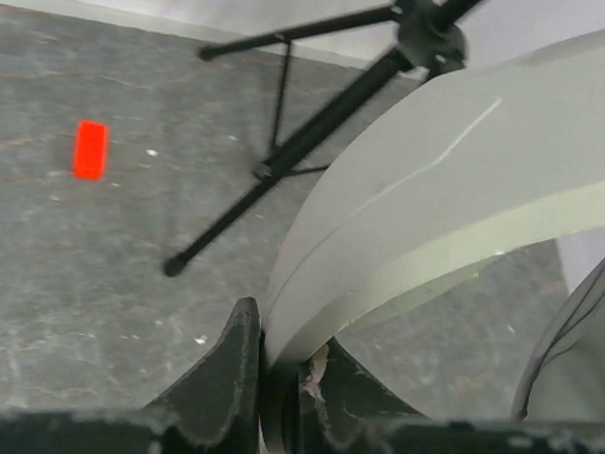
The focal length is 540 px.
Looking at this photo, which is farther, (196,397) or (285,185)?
(285,185)

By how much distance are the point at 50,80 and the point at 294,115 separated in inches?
11.03

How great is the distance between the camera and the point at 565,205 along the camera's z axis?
72mm

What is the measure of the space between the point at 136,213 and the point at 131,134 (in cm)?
8.7

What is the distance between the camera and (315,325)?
9.3cm

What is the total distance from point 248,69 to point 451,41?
0.332 metres

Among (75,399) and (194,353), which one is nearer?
(75,399)

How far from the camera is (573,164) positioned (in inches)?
2.84

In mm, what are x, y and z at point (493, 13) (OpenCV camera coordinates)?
(251, -281, 724)

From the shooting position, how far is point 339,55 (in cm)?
74.2

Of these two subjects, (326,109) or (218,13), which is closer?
(326,109)

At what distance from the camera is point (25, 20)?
0.543 metres

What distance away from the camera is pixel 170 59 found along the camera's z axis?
614mm

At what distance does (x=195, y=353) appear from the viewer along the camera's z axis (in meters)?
0.534

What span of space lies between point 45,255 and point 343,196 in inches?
18.24

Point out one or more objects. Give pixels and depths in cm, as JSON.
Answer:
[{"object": "pale headband", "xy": [499, 154], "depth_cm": 7.9}]

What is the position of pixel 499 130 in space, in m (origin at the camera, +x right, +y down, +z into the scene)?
(0.029, -0.014, 0.081)

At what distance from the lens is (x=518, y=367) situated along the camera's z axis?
2.454 feet
